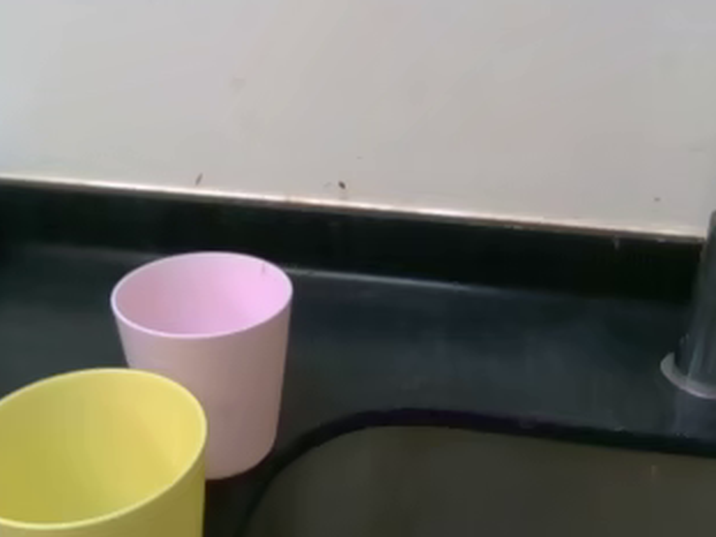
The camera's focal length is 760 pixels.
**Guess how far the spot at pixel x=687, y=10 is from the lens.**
427 mm.

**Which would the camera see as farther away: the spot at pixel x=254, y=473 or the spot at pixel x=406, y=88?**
The spot at pixel x=406, y=88.

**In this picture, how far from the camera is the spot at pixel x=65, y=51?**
492 mm.

